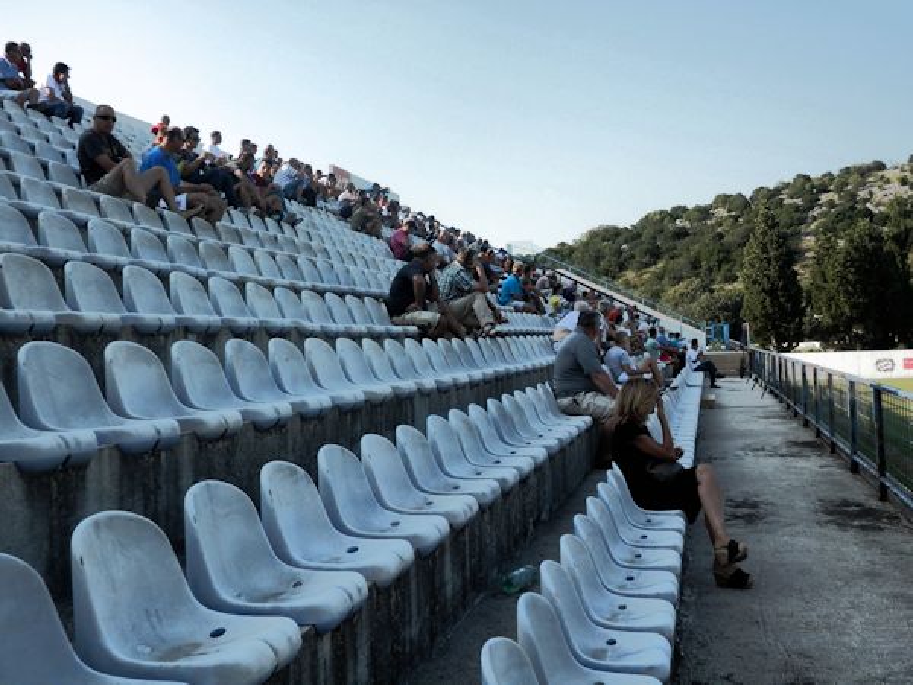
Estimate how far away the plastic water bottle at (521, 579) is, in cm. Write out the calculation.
Opposite edges: (501, 588), (537, 572)
True size ≈ 14.1 cm
Size in pixels = √((537 - 501)² + (588 - 572)²) = 39 px
Focal length ≈ 800 px
Depth = focal length × true size / size in pixels = 800 × 14.1 / 39 = 289.2 cm
